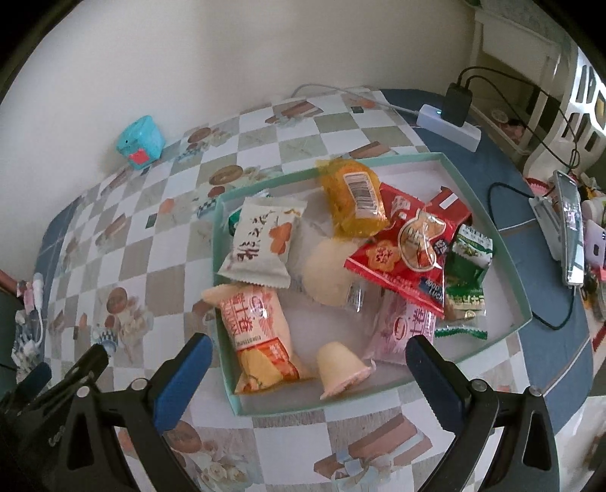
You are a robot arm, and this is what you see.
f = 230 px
Going straight from the small jelly cup at (341, 369) to the green biscuit pack at (468, 273) covers 5.2 inches.
Of the shallow teal-rimmed tray at (492, 231) and the pink-and-orange roll pack at (258, 337), the lower depth value goes to the pink-and-orange roll pack.
Relative to the camera, the black plug at (452, 119) sits at a depth of 10.4 inches.
The white pack at (263, 242) is farther from the camera than the small jelly cup at (341, 369) by 1.4 inches.
The camera depth at the red bag at (413, 246) is 5.1 inches.
Relative to the camera, the green biscuit pack at (468, 273) sits at a depth of 6.5 inches.
Looking at the spot at (326, 361) and the spot at (154, 339), the one further back is the spot at (154, 339).
Along the camera's viewing axis, the spot at (459, 353) is 6.7 inches out.
